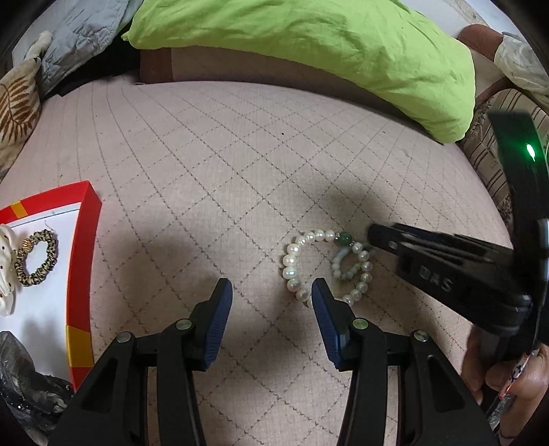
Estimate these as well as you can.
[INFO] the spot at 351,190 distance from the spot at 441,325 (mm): 168
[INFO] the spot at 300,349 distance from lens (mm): 122
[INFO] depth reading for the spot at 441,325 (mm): 142
